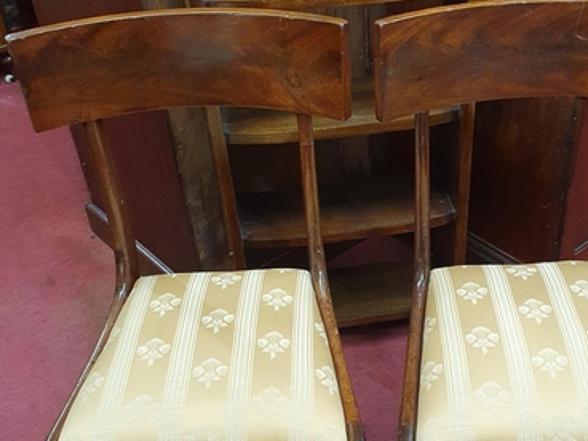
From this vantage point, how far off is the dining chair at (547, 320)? approx. 1.79 meters
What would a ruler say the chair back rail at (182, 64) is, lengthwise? approx. 0.46 meters
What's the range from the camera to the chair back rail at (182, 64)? approx. 1.76 meters
